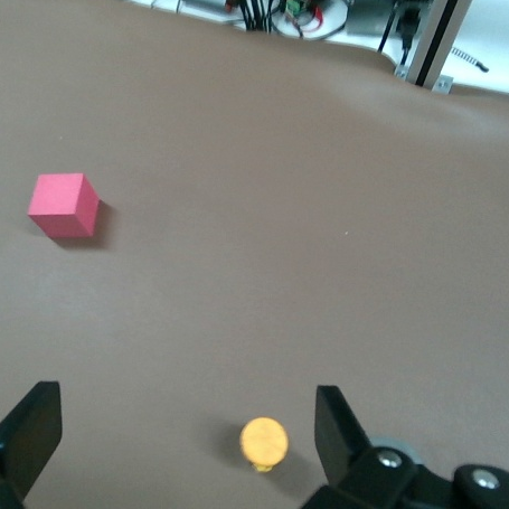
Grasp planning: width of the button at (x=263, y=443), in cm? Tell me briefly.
Measured across, the button at (x=263, y=443) comes to 4.0 centimetres.
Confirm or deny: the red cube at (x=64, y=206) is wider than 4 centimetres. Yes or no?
Yes.
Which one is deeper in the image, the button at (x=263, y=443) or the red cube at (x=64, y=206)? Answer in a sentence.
Out of the red cube at (x=64, y=206) and the button at (x=263, y=443), the one further from the camera is the red cube.
